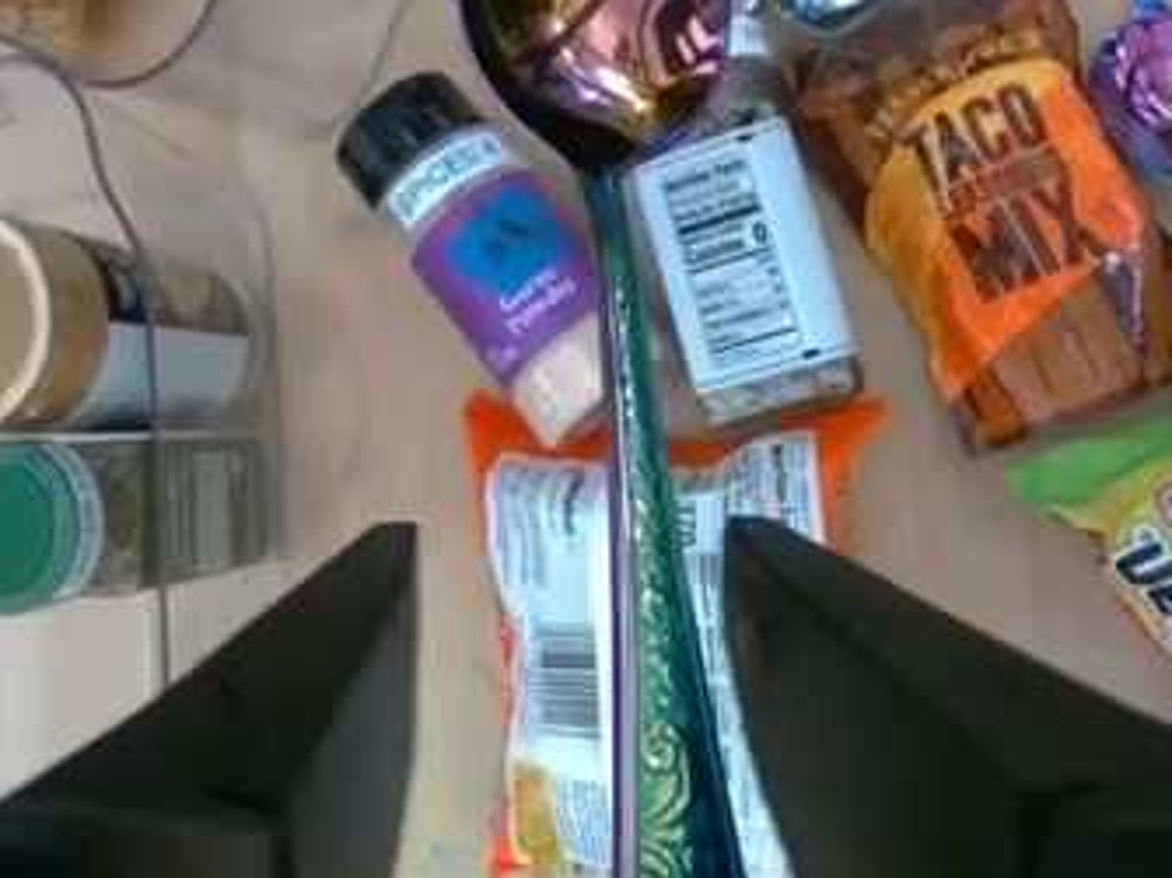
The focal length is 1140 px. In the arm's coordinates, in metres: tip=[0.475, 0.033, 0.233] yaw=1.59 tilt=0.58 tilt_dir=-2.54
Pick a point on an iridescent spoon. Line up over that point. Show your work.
Iridescent spoon: pixel (592, 1)
Spot straight below the gripper: (764, 519)
Gap right in the picture ≈ -0.001 m
Gap up in the picture ≈ 0.067 m
Picture right, in the arm's axes = (cos(yaw), sin(yaw)) = (cos(1.59), sin(1.59)) = (-0.019, 1.000)
Picture up, in the arm's axes = (-sin(yaw), cos(yaw)) = (-1.000, -0.019)
Move = gap right × picture right + gap up × picture up = -0.001 × (-0.019, 1.000) + 0.067 × (-1.000, -0.019) = (-0.067, -0.002) m
Goal = tip + move = (0.475, 0.033) + (-0.067, -0.002) = (0.408, 0.031) m
Distance to move = √((-0.067)² + (-0.002)²) = 0.067 m
Already lined up (within 0.02 m)? 0.067 ≥ 0.02, so no
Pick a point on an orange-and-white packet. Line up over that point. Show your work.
Orange-and-white packet: pixel (547, 631)
Spot straight below the gripper: (764, 519)
Gap right in the picture ≈ -0.057 m
Gap up in the picture ≈ -0.030 m
Picture right, in the arm's axes = (cos(yaw), sin(yaw)) = (cos(1.59), sin(1.59)) = (-0.019, 1.000)
Picture up, in the arm's axes = (-sin(yaw), cos(yaw)) = (-1.000, -0.019)
Move = gap right × picture right + gap up × picture up = -0.057 × (-0.019, 1.000) + (-0.030) × (-1.000, -0.019) = (0.031, -0.056) m
Goal = tip + move = (0.475, 0.033) + (0.031, -0.056) = (0.506, -0.023) m
Distance to move = √(0.031² + (-0.056)²) = 0.064 m
Already lined up (within 0.02 m)? 0.064 ≥ 0.02, so no
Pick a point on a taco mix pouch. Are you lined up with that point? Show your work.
Taco mix pouch: pixel (1005, 190)
Spot straight below the gripper: (764, 519)
Gap right in the picture ≈ 0.066 m
Gap up in the picture ≈ 0.085 m
Picture right, in the arm's axes = (cos(yaw), sin(yaw)) = (cos(1.59), sin(1.59)) = (-0.019, 1.000)
Picture up, in the arm's axes = (-sin(yaw), cos(yaw)) = (-1.000, -0.019)
Move = gap right × picture right + gap up × picture up = 0.066 × (-0.019, 1.000) + 0.085 × (-1.000, -0.019) = (-0.086, 0.064) m
Goal = tip + move = (0.475, 0.033) + (-0.086, 0.064) = (0.389, 0.097) m
Distance to move = √((-0.086)² + 0.064²) = 0.107 m
Lined up (within 0.02 m)? 0.107 ≥ 0.02, so no
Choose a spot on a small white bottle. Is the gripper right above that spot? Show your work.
Small white bottle: pixel (757, 274)
Spot straight below the gripper: (764, 519)
Gap right in the picture ≈ 0.004 m
Gap up in the picture ≈ 0.063 m
Picture right, in the arm's axes = (cos(yaw), sin(yaw)) = (cos(1.59), sin(1.59)) = (-0.019, 1.000)
Picture up, in the arm's axes = (-sin(yaw), cos(yaw)) = (-1.000, -0.019)
Move = gap right × picture right + gap up × picture up = 0.004 × (-0.019, 1.000) + 0.063 × (-1.000, -0.019) = (-0.063, 0.003) m
Goal = tip + move = (0.475, 0.033) + (-0.063, 0.003) = (0.412, 0.036) m
Distance to move = √((-0.063)² + 0.003²) = 0.063 m
Lined up (within 0.02 m)? 0.063 ≥ 0.02, so no
